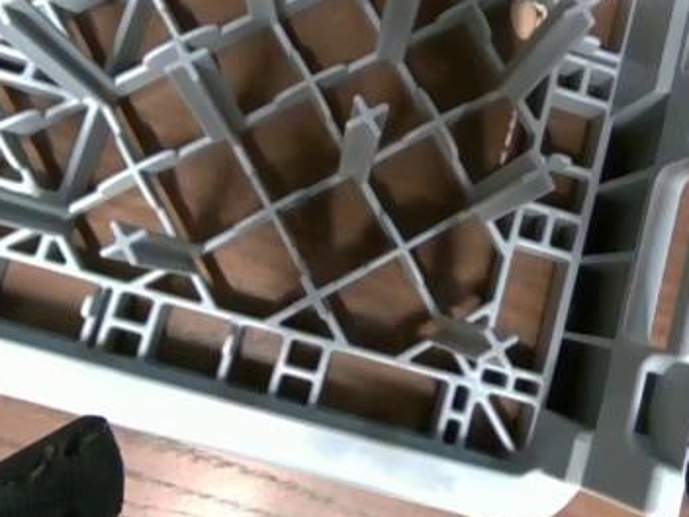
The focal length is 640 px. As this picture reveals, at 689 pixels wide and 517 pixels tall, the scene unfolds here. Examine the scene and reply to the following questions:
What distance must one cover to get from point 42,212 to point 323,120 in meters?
0.113

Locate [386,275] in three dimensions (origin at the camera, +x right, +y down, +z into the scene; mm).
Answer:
(18, 7, 268)

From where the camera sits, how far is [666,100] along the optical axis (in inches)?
8.88

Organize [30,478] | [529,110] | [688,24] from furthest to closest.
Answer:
[529,110] → [688,24] → [30,478]

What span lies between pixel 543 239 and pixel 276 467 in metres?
0.143

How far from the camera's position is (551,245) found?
0.265 metres

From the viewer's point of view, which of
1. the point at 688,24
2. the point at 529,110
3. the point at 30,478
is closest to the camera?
the point at 30,478

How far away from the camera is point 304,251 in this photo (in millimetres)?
268

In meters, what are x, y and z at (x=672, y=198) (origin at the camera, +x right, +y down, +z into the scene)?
(0.113, -0.020, 0.208)

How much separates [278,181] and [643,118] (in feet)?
0.500

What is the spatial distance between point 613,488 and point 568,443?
0.099 ft

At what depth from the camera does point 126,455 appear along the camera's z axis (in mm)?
265

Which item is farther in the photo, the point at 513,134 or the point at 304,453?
the point at 513,134

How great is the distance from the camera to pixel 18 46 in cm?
19.8

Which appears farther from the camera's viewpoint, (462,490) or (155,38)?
(155,38)

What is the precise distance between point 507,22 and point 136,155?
0.169 metres

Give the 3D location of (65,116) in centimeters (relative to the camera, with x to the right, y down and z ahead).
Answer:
(-11.4, -5.9, 26.8)

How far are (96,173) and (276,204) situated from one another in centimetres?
7.5

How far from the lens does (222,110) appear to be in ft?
0.746

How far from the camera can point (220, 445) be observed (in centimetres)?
24.3

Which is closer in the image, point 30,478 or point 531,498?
point 30,478

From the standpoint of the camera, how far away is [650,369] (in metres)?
0.188

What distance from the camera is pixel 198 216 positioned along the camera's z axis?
269 millimetres
